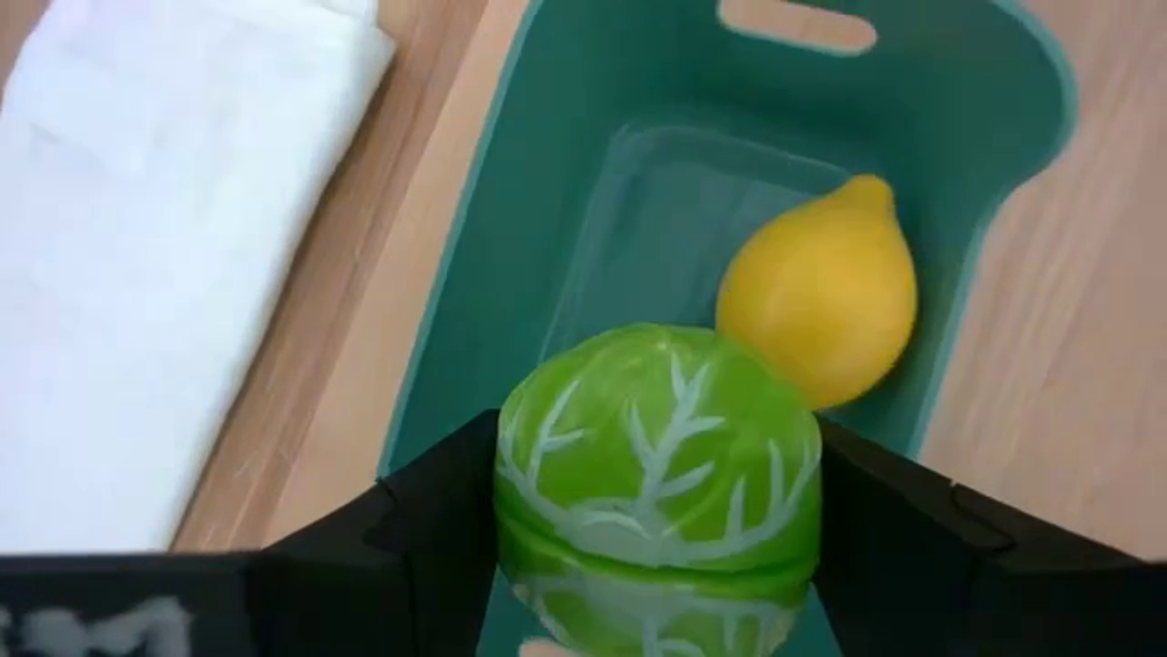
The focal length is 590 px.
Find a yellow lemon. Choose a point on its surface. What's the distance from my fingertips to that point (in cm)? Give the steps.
Where the fingertips would meet: at (644, 433), depth ~ 10.9 cm
Yellow lemon: at (819, 292), depth ~ 12.5 cm
Forward = object depth - fingertip depth = 12.5 - 10.9 = 1.6 cm
Right of the fingertips ~ 3.9 cm
Down from the fingertips ~ -2.7 cm
Total distance = sqrt(forward**2 + right**2 + down**2) = sqrt(1.6**2 + 3.9**2 + (-2.7)**2) = 5.0 cm
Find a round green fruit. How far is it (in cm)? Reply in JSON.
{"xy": [659, 460], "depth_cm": 7.3}
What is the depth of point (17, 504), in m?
0.191
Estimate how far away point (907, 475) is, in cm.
7.5
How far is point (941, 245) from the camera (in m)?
0.130
